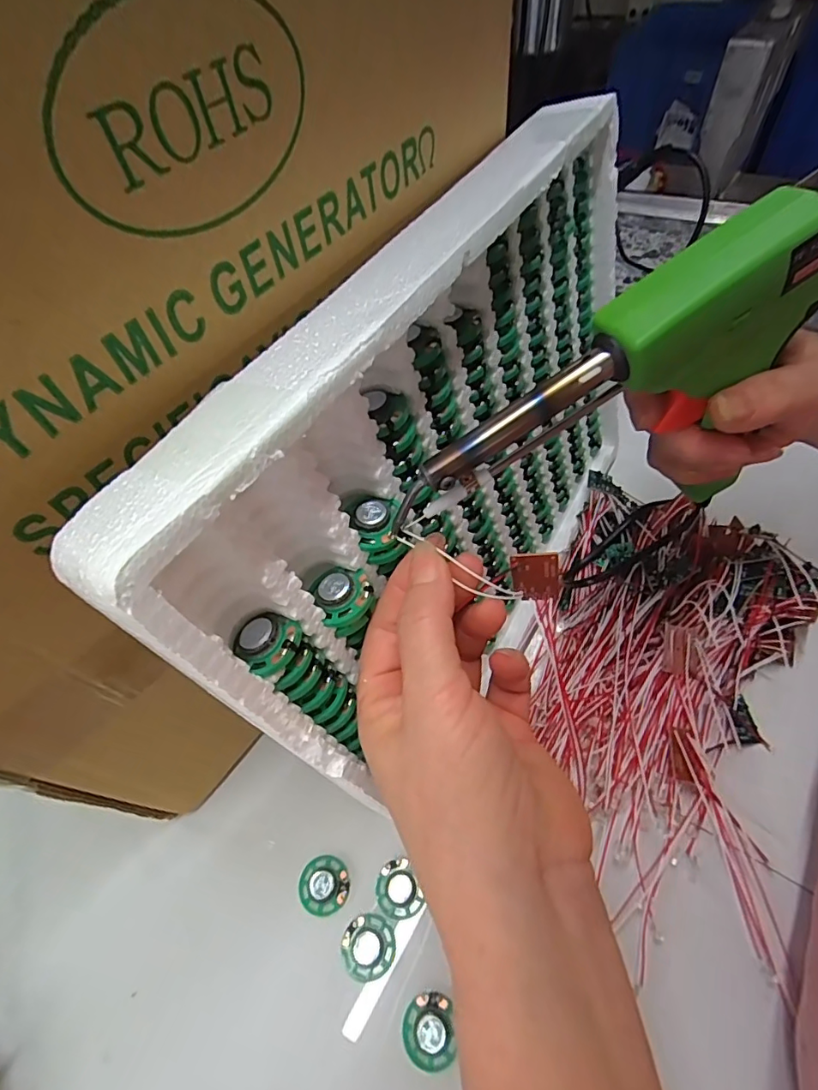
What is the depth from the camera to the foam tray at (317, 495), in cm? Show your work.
Edge pixels: (616, 101), (194, 681)
Actual size across the line of sight: about 38.7 cm
Size in the image = sqrt((616 - 194)^2 + (681 - 101)^2) = 717 px
Focal length: about 500 px
Distance from the camera = focal length * actual size / size in the image = 500 * 38.7 / 717 = 27.0 cm
